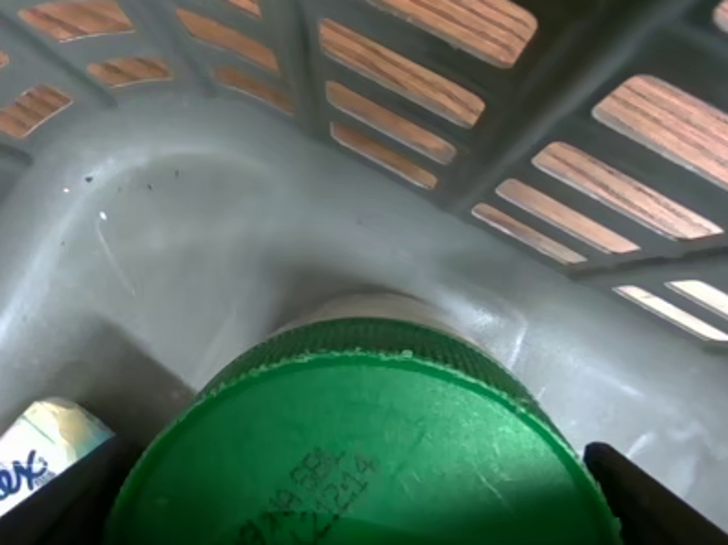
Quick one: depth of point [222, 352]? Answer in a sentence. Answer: From the lens, point [222, 352] is about 6.3 inches away.
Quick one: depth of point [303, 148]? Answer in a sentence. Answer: From the lens, point [303, 148] is about 6.1 inches away.
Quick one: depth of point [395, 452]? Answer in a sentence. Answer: From the lens, point [395, 452] is about 2.7 inches away.
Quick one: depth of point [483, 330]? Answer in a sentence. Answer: From the lens, point [483, 330] is about 6.2 inches away.
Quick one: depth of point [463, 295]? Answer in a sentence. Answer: From the lens, point [463, 295] is about 6.2 inches away.
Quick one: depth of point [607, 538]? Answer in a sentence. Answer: From the lens, point [607, 538] is about 2.6 inches away.
